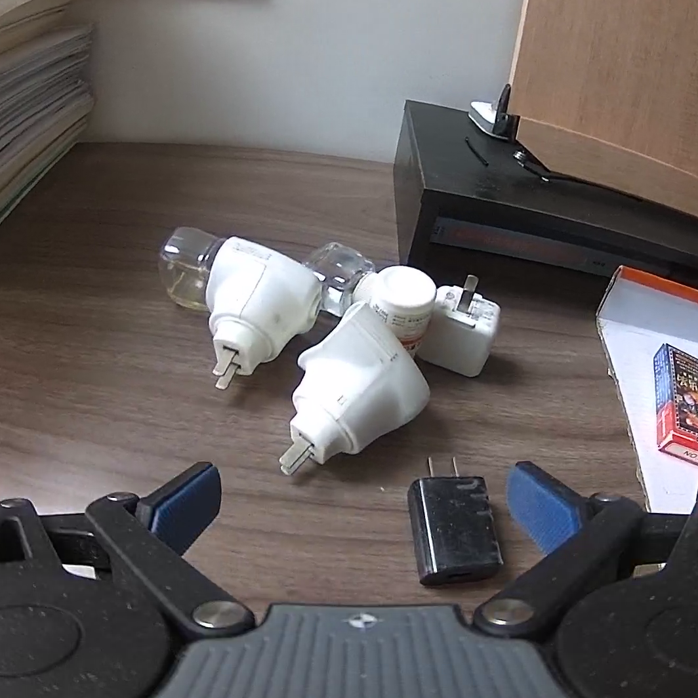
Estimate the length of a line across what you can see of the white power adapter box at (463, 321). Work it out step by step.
Real size ≈ 5.4 cm
Edges: (448, 368), (477, 280)
Size in pixels = sqrt((477 - 448)^2 + (368 - 280)^2) = 93 px
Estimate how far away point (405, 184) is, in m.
0.365
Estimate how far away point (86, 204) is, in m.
0.357
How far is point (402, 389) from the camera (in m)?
0.220
